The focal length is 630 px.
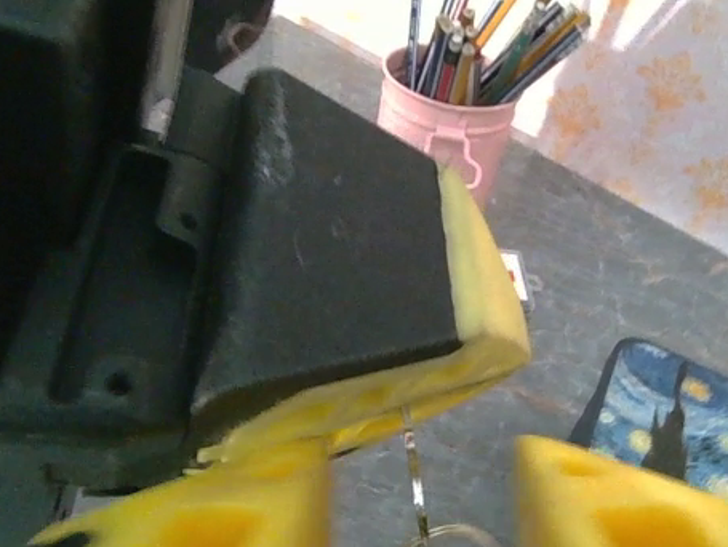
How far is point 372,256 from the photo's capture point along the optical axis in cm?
8.9

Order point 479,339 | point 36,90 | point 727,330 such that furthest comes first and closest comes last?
point 727,330 > point 479,339 > point 36,90

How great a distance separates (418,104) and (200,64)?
0.803ft

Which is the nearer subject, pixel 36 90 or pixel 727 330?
pixel 36 90

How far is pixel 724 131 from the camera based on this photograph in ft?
1.567

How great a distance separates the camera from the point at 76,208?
0.079 meters

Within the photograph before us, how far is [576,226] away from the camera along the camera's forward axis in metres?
0.490

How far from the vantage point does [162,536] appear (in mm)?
74

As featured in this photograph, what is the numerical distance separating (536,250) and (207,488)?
0.412 m

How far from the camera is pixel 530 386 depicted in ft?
1.201

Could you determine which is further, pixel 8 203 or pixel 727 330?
pixel 727 330

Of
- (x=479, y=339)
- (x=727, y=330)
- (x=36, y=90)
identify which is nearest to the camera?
(x=36, y=90)

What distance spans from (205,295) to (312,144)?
0.093 ft

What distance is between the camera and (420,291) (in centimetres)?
8.9

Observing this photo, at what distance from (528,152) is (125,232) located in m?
0.525

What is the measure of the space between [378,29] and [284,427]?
0.655 m

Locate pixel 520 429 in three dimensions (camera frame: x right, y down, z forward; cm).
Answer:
(8.6, 8.6, 34.3)

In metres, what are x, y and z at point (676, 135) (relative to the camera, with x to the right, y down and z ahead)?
(0.267, -0.118, 0.505)

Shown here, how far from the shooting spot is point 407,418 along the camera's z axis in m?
0.109

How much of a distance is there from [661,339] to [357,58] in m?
0.433

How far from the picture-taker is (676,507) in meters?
0.069

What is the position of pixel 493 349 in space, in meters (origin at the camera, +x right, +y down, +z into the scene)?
(0.020, 0.012, 0.098)
